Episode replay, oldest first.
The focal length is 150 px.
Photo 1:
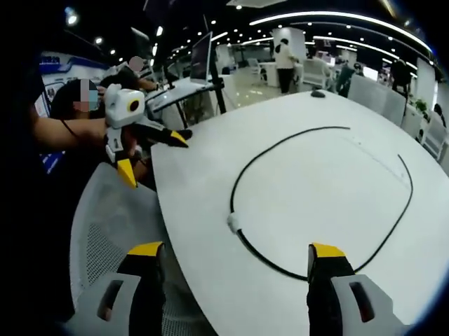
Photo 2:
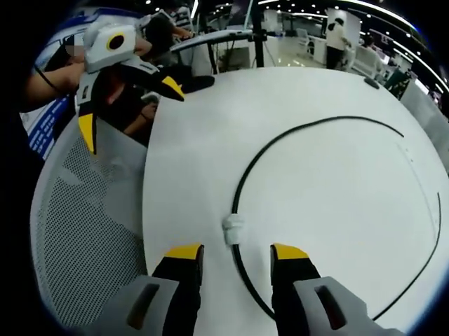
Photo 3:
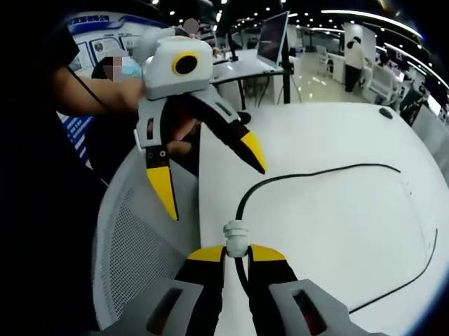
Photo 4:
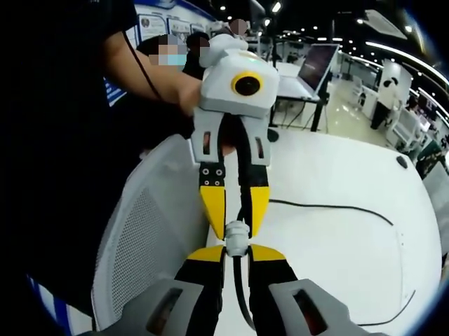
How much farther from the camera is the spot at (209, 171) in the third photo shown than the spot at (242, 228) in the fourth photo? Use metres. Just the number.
0.252
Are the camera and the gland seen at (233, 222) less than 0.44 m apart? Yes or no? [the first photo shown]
Yes.
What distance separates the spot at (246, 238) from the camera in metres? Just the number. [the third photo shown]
0.117
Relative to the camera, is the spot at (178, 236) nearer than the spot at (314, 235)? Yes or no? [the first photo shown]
No.
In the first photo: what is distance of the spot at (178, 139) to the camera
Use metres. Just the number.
0.302
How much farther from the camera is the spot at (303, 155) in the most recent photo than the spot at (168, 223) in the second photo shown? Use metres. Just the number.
0.270
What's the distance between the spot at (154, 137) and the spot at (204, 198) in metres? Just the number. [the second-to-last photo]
0.217
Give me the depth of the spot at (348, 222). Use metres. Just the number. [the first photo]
0.207
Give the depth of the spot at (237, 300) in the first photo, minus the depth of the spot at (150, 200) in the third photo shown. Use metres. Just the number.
-0.090
